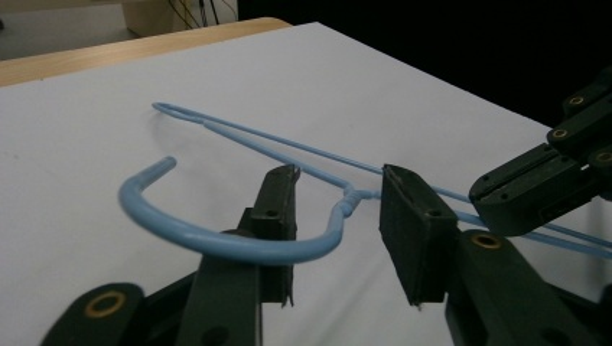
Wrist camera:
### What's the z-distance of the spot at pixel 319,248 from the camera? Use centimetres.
Around 7.1 cm.

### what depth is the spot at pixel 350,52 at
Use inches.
Around 17.8 in.

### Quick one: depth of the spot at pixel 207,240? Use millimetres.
Around 64 mm.

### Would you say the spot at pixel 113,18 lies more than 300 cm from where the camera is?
No.

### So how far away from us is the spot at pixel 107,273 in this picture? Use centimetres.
Around 16.6 cm.

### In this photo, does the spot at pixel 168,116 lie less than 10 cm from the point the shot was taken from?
No.

